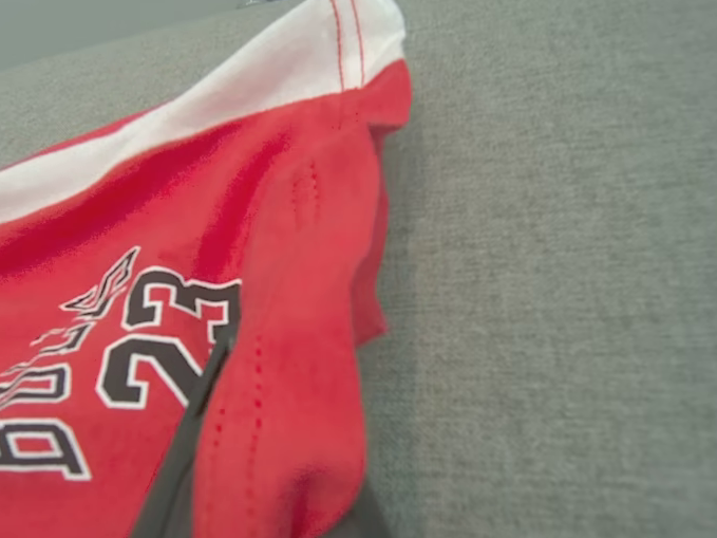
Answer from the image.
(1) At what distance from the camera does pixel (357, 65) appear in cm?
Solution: Approx. 14.3 cm
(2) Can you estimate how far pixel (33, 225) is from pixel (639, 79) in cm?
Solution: Approx. 17.0 cm
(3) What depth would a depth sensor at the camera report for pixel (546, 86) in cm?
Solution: Approx. 16.4 cm
